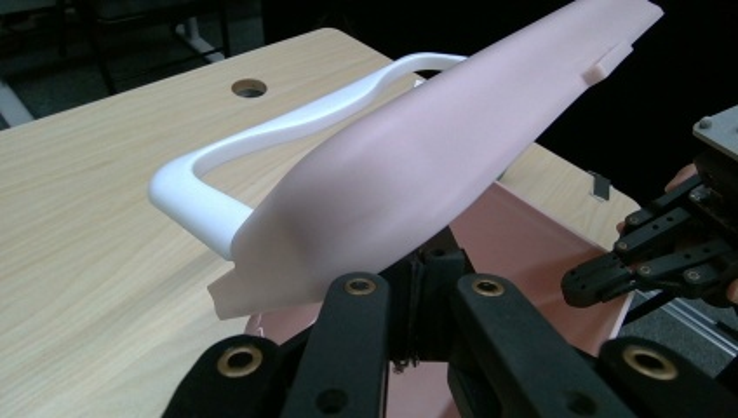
- range to the spot at pixel (230, 128) (m): 0.480
- range to the spot at pixel (700, 176) (m): 0.236
- the spot at pixel (108, 279) rearward offset from the spot at pixel (134, 397) (m): 0.054
